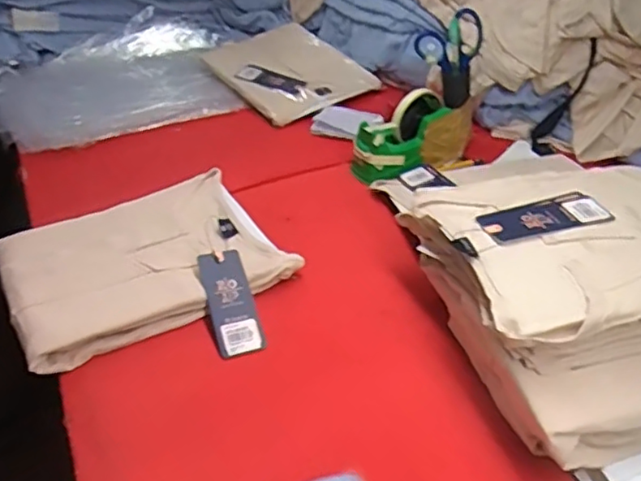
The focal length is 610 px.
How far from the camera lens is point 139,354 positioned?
604mm

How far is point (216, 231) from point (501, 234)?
32.9 centimetres

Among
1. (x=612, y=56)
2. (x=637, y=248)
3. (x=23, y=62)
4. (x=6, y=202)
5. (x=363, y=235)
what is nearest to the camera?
(x=637, y=248)

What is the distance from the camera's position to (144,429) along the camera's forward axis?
1.820 feet

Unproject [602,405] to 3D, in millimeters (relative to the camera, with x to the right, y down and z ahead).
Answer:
(222, 130, 484)

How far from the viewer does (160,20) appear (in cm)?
118.2

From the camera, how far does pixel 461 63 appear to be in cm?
85.1

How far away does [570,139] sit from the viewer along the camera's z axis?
35.38 inches

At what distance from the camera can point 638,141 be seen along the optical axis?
34.10 inches

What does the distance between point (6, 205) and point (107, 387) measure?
800mm

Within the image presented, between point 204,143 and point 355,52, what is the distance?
0.372 m

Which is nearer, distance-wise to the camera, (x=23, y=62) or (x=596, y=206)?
(x=596, y=206)

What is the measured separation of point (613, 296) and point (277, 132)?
1.924 feet

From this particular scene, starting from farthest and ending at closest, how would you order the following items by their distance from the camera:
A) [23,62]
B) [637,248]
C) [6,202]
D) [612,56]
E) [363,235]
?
[6,202] → [23,62] → [612,56] → [363,235] → [637,248]

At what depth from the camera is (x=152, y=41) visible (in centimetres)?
116.7

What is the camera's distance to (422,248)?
64.0 centimetres

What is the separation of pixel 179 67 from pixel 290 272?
0.641m

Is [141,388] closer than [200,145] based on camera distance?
Yes

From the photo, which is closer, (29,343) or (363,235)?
(29,343)

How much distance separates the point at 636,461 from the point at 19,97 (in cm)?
103.8

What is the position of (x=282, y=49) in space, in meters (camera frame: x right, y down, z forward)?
(-0.070, -0.357, 1.145)

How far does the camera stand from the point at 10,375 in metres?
1.311

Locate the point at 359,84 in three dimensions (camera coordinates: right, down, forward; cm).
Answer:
(6.5, -26.5, 104.2)
